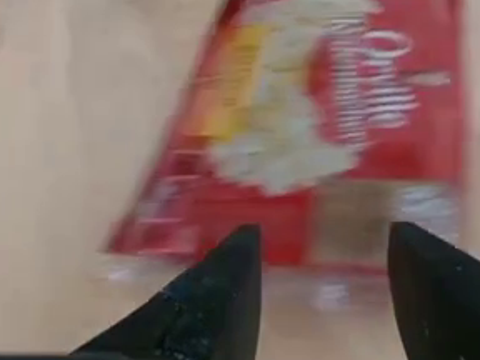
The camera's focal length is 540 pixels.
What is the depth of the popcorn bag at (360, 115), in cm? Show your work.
Actual size: about 9.6 cm
Opposite edges: (175, 115), (462, 115)
Size in pixels = 462 - 175 = 287 px
Depth = focal length * actual size / size in pixels = 540 * 9.6 / 287 = 18.1 cm
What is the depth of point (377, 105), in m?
0.178
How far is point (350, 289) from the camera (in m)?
0.157
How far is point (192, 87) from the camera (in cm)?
19.9
